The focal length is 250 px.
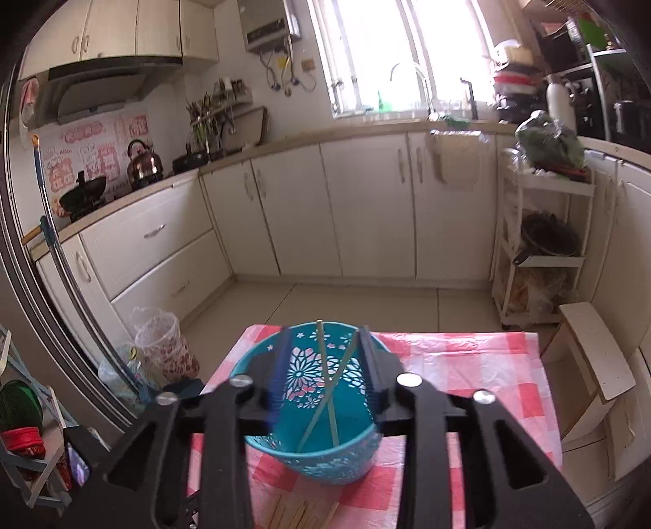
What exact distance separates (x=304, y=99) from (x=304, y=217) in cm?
87.8

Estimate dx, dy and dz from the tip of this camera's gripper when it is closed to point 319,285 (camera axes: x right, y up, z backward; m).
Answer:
(-0.035, -0.034, -1.279)

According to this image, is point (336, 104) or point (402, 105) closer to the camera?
point (402, 105)

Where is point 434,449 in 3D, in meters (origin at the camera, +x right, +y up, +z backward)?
(0.027, -0.044, -0.046)

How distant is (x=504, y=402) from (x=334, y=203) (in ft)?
3.392

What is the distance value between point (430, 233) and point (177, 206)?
1.277m

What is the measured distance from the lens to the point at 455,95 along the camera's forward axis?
3.585ft

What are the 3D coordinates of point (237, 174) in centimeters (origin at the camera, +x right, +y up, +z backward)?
(-46.7, 52.1, -119.3)

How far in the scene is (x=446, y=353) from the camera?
0.339 metres

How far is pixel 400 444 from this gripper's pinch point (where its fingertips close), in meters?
0.221

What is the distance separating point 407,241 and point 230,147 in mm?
1380

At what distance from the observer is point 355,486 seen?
0.202m

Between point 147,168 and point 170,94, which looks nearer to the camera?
point 147,168

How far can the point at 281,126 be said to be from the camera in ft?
4.873

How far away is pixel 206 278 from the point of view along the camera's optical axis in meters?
1.370

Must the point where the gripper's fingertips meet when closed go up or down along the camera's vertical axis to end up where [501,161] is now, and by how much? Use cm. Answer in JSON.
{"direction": "up", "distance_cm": 45.7}

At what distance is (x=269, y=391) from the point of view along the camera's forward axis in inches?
2.91

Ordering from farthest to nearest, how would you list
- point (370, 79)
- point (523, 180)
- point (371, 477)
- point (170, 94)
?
1. point (170, 94)
2. point (370, 79)
3. point (523, 180)
4. point (371, 477)

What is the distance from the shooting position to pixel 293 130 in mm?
1481

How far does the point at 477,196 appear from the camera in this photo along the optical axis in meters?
0.874

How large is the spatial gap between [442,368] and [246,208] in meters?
1.238

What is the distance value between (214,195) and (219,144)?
0.562 meters

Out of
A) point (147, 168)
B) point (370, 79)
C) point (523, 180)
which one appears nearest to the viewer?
point (523, 180)

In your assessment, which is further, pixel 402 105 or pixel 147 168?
pixel 402 105

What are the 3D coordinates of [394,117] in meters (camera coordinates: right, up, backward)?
(0.421, 0.958, -1.285)

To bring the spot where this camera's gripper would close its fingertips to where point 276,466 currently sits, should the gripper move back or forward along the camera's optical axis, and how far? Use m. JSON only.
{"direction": "forward", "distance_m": 0.106}

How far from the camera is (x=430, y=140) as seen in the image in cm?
79.4
